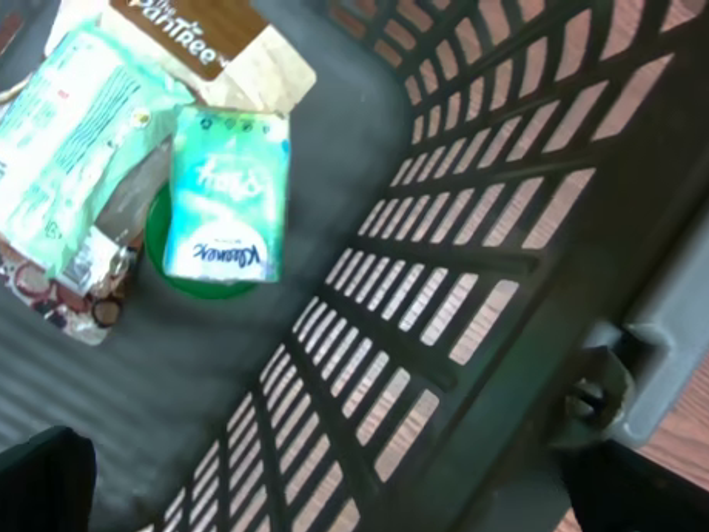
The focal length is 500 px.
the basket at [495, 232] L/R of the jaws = right
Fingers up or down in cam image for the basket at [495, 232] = up
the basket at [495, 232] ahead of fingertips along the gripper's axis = 0.083 m
